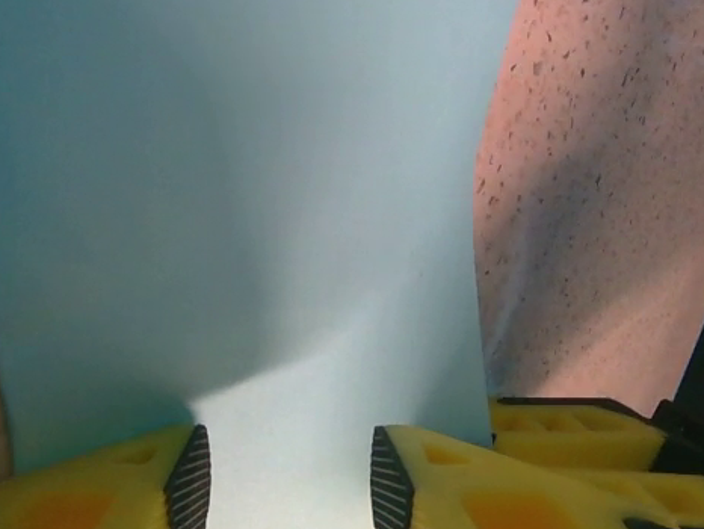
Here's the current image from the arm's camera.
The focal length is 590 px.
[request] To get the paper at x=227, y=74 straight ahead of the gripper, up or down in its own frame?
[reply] Up
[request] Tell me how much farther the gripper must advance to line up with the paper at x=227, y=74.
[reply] About 0.009m
